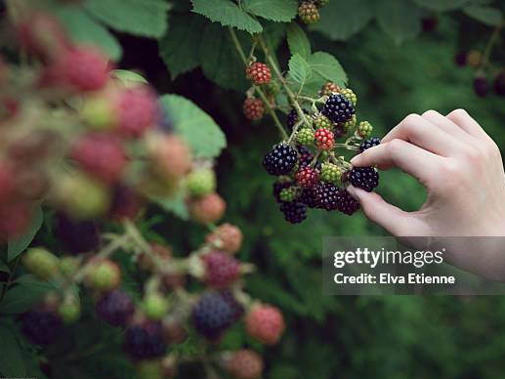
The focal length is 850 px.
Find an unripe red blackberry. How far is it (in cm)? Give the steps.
Location: (101, 156)
Opposite edges: (77, 142), (123, 170)
Apparent span = √((123 − 77)² + (170 − 142)²) = 54 px
Real span ≈ 2.0 cm
Depth = focal length × real span / apparent span = 850 × 2.0 / 54 = 31.5 cm
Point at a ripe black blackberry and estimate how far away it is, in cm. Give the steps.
Location: (213, 315)
Opposite edges: (200, 333), (227, 298)
Apparent span = √((227 − 200)² + (333 − 298)²) = 44 px
Real span ≈ 1.8 cm
Depth = focal length × real span / apparent span = 850 × 1.8 / 44 = 34.8 cm
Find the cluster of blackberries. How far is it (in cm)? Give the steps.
Location: (319, 158)
Opposite edges: (294, 223), (349, 89)
Apparent span = √((349 − 294)² + (223 − 89)²) = 145 px
Real span ≈ 7.6 cm
Depth = focal length × real span / apparent span = 850 × 7.6 / 145 = 44.6 cm
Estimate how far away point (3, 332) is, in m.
0.447
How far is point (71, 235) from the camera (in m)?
0.368
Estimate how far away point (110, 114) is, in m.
0.312
